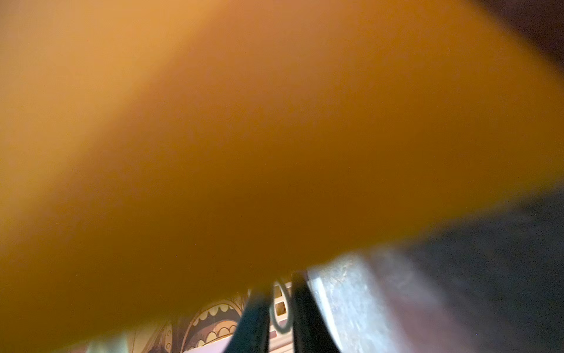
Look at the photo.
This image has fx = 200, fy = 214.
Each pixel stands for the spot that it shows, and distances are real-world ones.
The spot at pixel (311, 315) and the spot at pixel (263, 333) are 1.7cm apart.
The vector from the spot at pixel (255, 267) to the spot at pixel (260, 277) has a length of 0.3cm.
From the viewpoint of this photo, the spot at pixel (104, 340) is 7.6cm away.
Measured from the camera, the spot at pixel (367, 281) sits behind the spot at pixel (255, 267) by 2.6cm.
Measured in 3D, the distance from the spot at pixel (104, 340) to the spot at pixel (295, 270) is 7.9cm.
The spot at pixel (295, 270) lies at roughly 7.2cm from the camera.
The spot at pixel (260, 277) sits 6.4cm from the camera.
